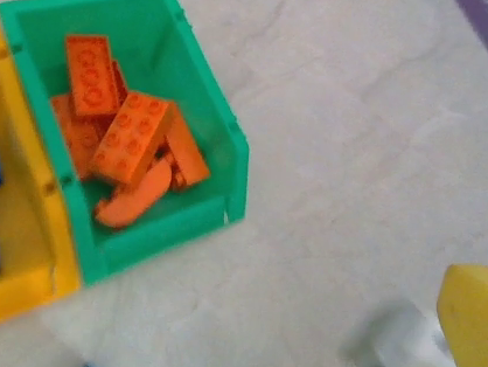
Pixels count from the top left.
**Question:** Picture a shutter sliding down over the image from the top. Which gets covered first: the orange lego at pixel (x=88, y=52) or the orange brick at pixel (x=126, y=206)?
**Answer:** the orange lego

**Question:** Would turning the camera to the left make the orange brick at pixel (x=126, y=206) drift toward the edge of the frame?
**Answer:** no

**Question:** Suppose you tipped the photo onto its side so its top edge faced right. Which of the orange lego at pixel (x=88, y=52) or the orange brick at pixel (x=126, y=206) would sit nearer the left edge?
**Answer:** the orange brick

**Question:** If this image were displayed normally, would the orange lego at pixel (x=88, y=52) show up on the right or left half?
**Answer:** left

